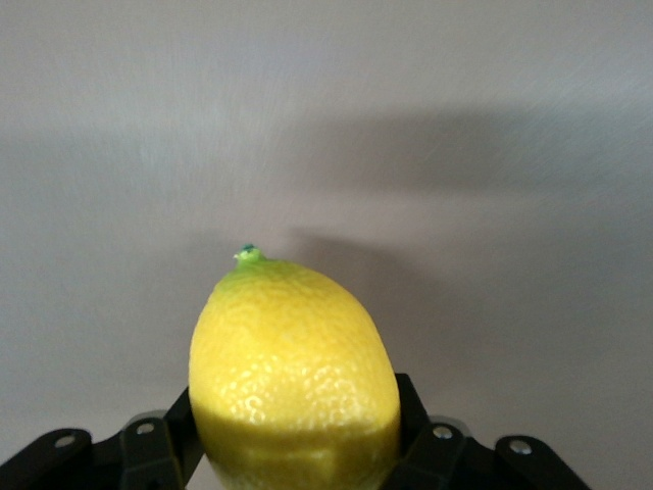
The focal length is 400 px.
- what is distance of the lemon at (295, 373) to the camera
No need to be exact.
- 10 cm
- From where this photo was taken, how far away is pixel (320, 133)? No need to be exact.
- 15 cm
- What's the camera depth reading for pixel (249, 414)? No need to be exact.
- 10 cm
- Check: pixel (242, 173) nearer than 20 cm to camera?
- yes
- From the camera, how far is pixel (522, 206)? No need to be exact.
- 16 cm
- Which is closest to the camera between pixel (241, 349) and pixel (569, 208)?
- pixel (241, 349)
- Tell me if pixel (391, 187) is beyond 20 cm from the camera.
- no
